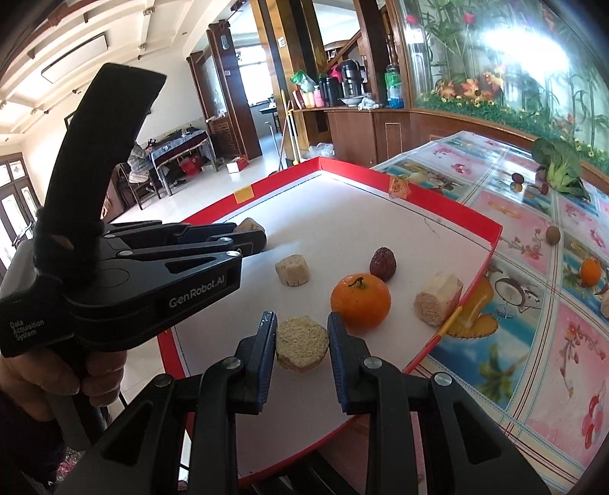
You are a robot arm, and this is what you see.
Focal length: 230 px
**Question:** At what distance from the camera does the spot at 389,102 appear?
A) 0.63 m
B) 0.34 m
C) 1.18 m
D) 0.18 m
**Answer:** C)

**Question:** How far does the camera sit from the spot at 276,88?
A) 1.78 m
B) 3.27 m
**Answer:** A)

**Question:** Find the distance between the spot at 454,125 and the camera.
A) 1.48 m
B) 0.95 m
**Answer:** B)

